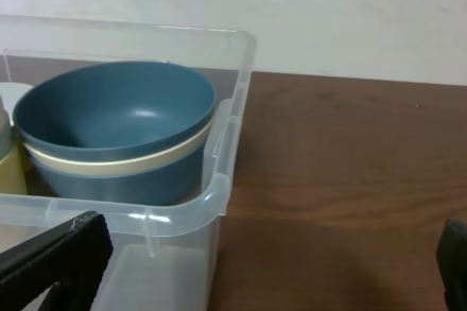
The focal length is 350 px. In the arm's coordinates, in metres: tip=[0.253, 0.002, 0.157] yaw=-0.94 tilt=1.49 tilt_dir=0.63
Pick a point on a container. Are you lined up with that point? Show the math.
Container: pixel (32, 49)
Spot straight below the gripper: below the image
Gap right in the image ≈ -0.249 m
Gap up in the image ≈ 0.283 m
Image right, in the arm's axes = (cos(yaw), sin(yaw)) = (cos(-0.94), sin(-0.94)) = (0.590, -0.808)
Image up, in the arm's axes = (-sin(yaw), cos(yaw)) = (0.808, 0.590)
Move = gap right × image right + gap up × image up = -0.249 × (0.590, -0.808) + 0.283 × (0.808, 0.590) = (0.082, 0.368) m
Target = tip + move = (0.253, 0.002) + (0.082, 0.368) = (0.335, 0.370) m
Distance to move = √(0.082² + 0.368²) = 0.377 m
Lined up (within 0.02 m)? 0.377 ≥ 0.02, so no
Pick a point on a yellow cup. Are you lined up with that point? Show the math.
Yellow cup: pixel (1, 178)
Spot straight below the gripper: below the image
Gap right in the image ≈ -0.195 m
Gap up in the image ≈ 0.130 m
Image right, in the arm's axes = (cos(yaw), sin(yaw)) = (cos(-0.94), sin(-0.94)) = (0.590, -0.808)
Image up, in the arm's axes = (-sin(yaw), cos(yaw)) = (0.808, 0.590)
Move = gap right × image right + gap up × image up = -0.195 × (0.590, -0.808) + 0.130 × (0.808, 0.590) = (-0.010, 0.234) m
Target = tip + move = (0.253, 0.002) + (-0.010, 0.234) = (0.243, 0.236) m
Distance to move = √((-0.010)² + 0.234²) = 0.234 m
Lined up (within 0.02 m)? 0.234 ≥ 0.02, so no
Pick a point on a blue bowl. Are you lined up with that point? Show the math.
Blue bowl: pixel (115, 110)
Spot straight below the gripper: below the image
Gap right in the image ≈ -0.168 m
Gap up in the image ≈ 0.268 m
Image right, in the arm's axes = (cos(yaw), sin(yaw)) = (cos(-0.94), sin(-0.94)) = (0.590, -0.808)
Image up, in the arm's axes = (-sin(yaw), cos(yaw)) = (0.808, 0.590)
Move = gap right × image right + gap up × image up = -0.168 × (0.590, -0.808) + 0.268 × (0.808, 0.590) = (0.117, 0.294) m
Target = tip + move = (0.253, 0.002) + (0.117, 0.294) = (0.370, 0.296) m
Distance to move = √(0.117² + 0.294²) = 0.316 m
Lined up (within 0.02 m)? 0.316 ≥ 0.02, so no
